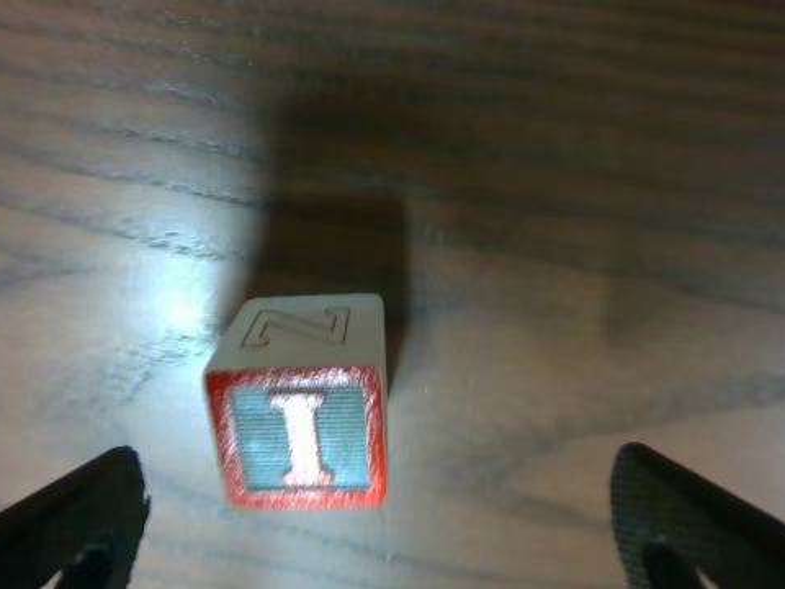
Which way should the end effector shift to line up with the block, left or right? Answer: Looks like left.
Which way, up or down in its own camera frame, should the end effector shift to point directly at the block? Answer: It's up.
